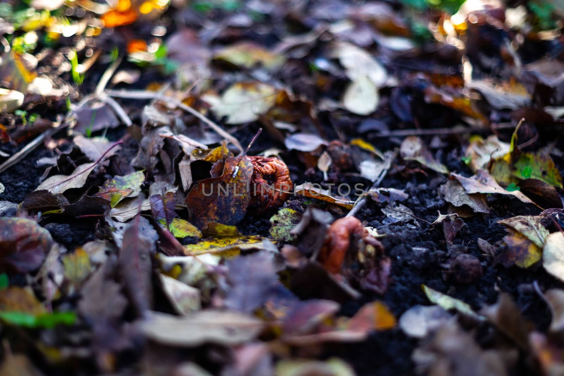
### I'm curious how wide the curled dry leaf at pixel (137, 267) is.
0.018 m

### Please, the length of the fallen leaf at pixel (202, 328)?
0.059 m

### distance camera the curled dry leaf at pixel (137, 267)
0.302 m

